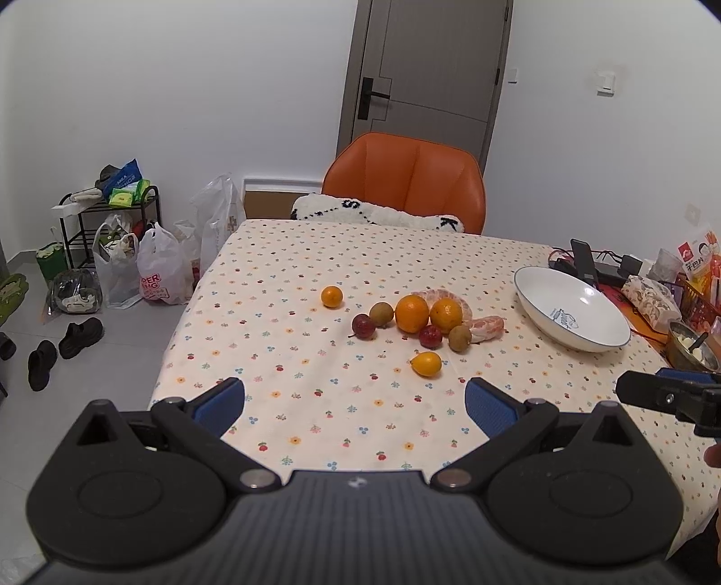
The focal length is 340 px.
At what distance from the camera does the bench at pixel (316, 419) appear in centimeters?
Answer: 26.3
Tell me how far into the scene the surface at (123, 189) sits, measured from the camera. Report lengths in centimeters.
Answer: 142.3
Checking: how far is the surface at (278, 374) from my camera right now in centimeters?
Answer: 29.8
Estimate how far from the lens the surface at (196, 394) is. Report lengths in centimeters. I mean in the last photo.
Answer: 26.1
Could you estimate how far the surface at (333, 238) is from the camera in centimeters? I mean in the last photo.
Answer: 58.0
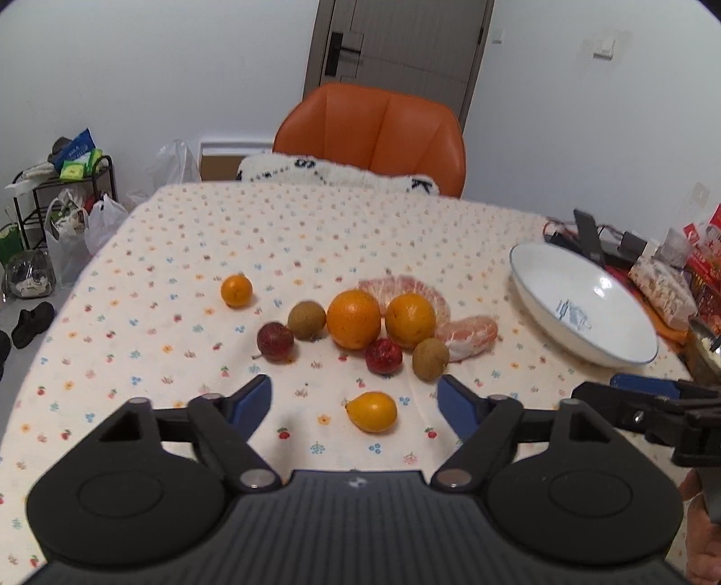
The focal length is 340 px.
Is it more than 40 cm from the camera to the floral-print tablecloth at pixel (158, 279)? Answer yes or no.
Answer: no
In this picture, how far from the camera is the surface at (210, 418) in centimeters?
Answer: 8.4
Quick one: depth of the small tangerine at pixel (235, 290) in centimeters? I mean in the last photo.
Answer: 24.5
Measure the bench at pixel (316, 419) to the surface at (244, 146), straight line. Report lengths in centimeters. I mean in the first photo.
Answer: 172.5
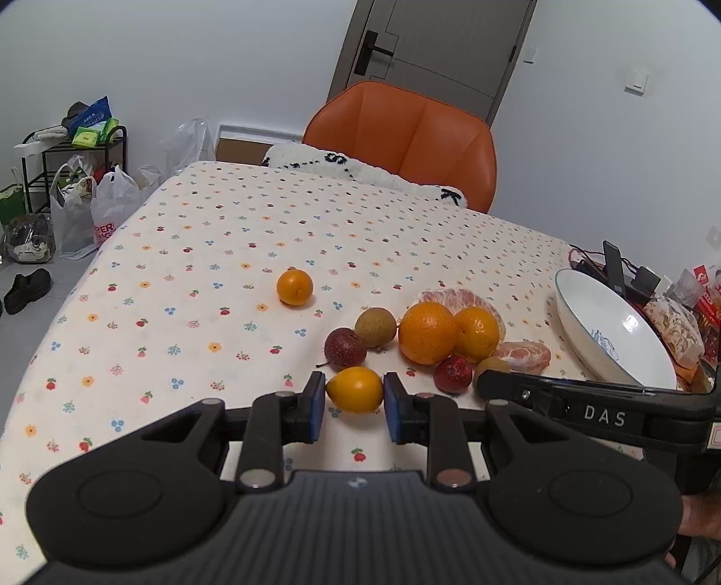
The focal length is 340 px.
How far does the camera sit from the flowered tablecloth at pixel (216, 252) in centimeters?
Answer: 26.0
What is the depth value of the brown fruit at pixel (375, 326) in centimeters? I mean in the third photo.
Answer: 21.5
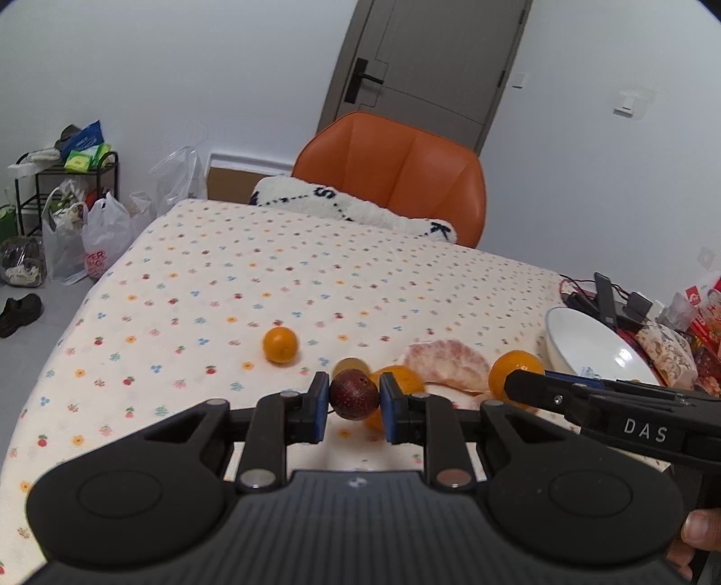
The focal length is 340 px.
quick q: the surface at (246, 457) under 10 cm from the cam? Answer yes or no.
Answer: yes
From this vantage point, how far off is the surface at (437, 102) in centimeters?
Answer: 148.5
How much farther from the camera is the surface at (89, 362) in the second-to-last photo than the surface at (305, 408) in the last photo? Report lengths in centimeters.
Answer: 4.0
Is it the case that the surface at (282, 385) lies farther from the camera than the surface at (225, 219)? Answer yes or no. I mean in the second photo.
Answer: no
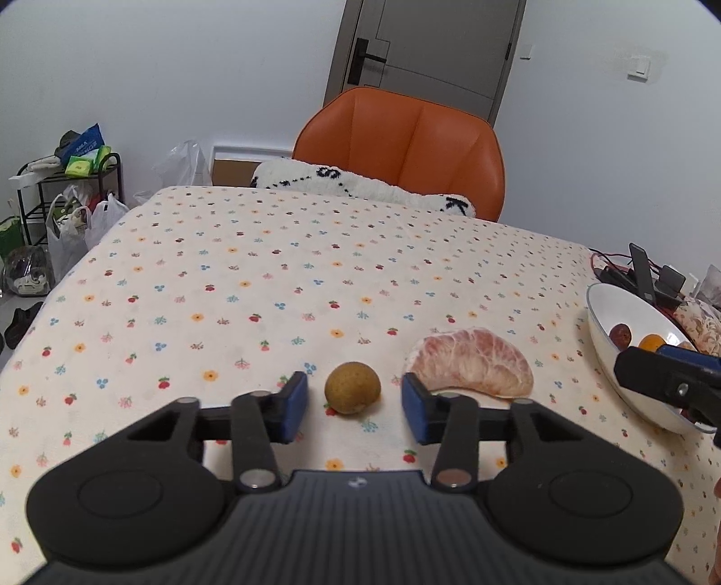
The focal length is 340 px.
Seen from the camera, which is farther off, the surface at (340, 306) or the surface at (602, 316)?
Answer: surface at (602, 316)
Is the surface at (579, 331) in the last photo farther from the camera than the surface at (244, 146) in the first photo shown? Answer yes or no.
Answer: no
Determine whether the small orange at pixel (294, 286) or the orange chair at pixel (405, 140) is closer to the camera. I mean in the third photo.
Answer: small orange
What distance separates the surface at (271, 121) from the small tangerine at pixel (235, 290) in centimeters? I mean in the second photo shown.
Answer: 154.6
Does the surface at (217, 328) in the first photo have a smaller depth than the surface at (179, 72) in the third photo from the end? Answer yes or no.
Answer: yes
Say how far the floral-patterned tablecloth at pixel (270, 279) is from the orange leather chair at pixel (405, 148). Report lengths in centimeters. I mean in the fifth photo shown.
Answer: 63.0
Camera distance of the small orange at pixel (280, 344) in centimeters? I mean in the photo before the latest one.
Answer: 22.2
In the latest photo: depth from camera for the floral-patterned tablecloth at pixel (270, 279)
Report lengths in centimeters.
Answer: 24.6
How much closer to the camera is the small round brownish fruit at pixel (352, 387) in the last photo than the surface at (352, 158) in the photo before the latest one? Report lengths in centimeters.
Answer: 64.0
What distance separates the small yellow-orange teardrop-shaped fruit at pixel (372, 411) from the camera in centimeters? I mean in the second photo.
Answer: 18.4
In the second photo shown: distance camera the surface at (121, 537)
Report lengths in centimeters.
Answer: 3.5
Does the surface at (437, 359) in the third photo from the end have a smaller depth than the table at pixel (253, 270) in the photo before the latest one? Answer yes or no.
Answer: yes
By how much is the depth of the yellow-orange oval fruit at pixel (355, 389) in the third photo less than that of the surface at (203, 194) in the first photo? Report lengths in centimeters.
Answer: 131.1
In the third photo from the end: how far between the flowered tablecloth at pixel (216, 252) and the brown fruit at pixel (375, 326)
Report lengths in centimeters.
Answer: 14.8
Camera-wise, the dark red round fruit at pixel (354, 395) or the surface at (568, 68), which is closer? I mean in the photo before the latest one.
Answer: dark red round fruit at pixel (354, 395)
